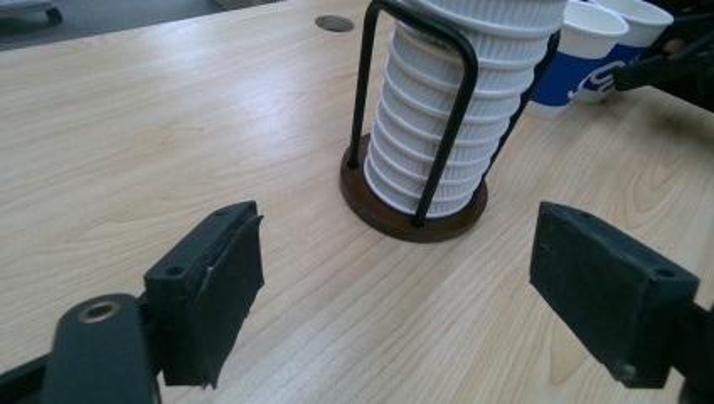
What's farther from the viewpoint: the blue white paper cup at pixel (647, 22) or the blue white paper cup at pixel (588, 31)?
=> the blue white paper cup at pixel (647, 22)
